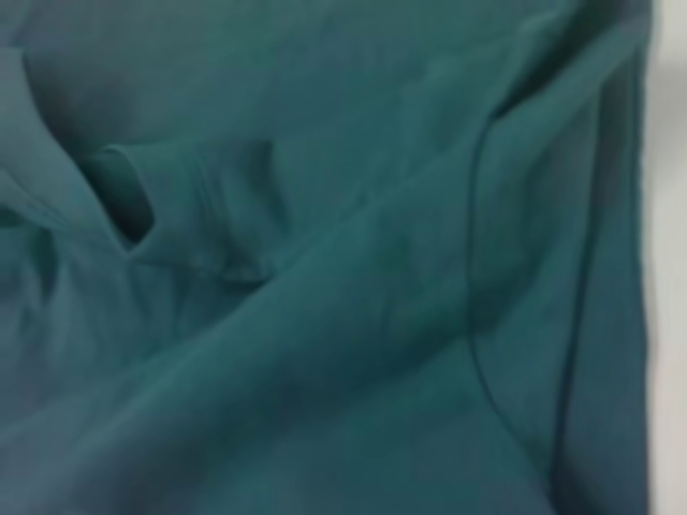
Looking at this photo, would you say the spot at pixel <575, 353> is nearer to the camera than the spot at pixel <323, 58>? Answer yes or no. yes
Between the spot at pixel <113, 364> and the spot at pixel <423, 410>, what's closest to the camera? spot at pixel <423, 410>
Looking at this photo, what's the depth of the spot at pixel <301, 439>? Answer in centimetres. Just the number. 22.7
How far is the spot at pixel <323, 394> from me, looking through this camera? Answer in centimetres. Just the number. 23.2
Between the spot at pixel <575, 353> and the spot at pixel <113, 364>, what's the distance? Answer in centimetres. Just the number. 17.5
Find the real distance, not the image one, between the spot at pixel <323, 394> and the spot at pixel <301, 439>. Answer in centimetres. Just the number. 1.7
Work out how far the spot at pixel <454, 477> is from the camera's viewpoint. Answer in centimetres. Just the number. 20.7
